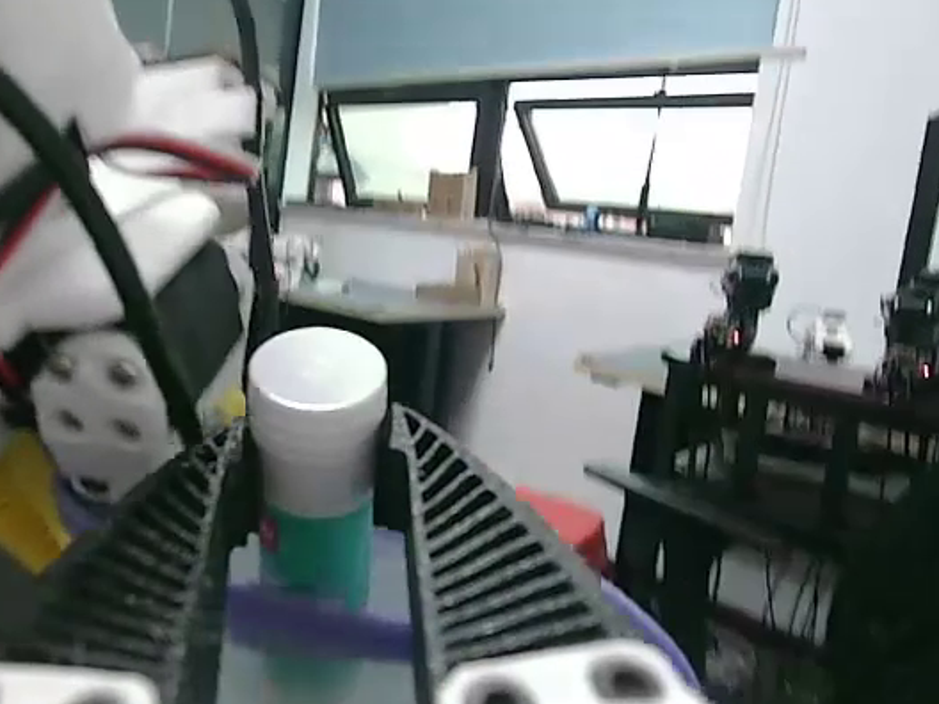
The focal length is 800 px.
The length of the cylindrical glue stick is about 44 millimeters.
The cylindrical glue stick has a width of 18 millimeters.
